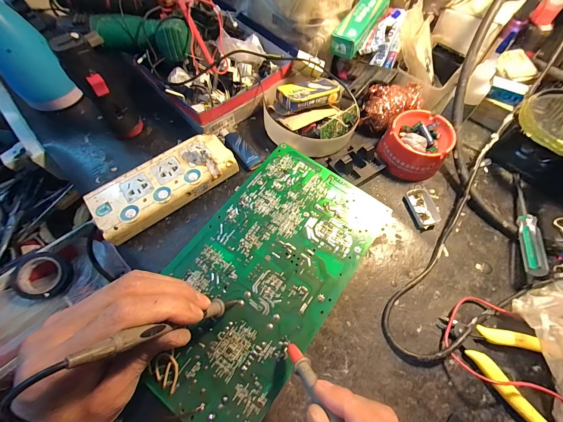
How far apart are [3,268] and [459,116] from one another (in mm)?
673

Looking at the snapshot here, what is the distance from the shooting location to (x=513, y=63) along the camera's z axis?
0.36m

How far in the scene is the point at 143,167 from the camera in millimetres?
320

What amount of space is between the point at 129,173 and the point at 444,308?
1.296ft

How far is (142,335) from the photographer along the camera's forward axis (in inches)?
5.85

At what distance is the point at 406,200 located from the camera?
0.33 metres

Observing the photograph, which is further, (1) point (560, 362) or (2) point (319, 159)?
(2) point (319, 159)

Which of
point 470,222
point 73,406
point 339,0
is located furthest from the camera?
point 339,0

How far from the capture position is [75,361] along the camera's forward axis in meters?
0.12

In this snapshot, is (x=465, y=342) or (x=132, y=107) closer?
(x=465, y=342)

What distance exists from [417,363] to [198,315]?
0.725 feet

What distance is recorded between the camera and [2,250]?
1.366ft

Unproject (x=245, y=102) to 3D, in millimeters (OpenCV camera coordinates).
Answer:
(-52, -158, 372)

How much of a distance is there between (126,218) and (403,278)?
32.3 centimetres

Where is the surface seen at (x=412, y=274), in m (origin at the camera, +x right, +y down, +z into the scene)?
(0.150, 0.073, 0.295)

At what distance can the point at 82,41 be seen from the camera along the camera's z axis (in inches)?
11.20

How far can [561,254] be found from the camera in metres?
0.30

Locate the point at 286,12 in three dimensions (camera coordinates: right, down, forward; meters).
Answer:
(0.007, -0.279, 0.362)

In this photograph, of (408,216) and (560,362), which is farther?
(408,216)

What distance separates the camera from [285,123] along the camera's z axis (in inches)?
13.81

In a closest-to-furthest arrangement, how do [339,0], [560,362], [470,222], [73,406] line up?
[73,406] → [560,362] → [470,222] → [339,0]

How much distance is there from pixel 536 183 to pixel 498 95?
5.08 inches

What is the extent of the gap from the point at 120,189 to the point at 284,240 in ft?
0.68
